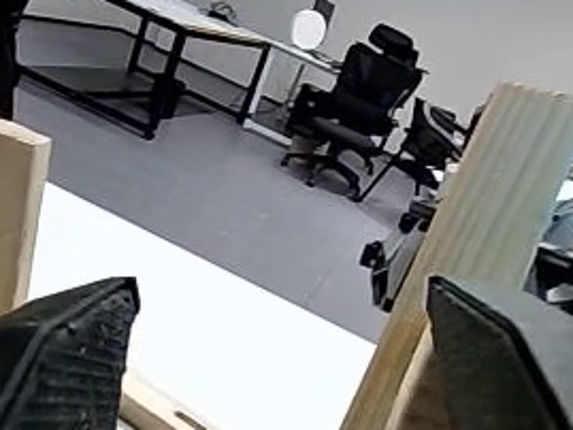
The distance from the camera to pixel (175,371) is 55 cm.
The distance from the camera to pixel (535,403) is 6 cm.
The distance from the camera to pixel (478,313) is 8 cm.
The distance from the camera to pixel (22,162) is 26 cm.
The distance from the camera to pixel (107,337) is 9 cm.
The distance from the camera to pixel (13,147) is 26 cm.
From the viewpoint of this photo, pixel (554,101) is 15 cm away.
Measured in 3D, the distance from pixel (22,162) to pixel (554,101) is 20 cm.
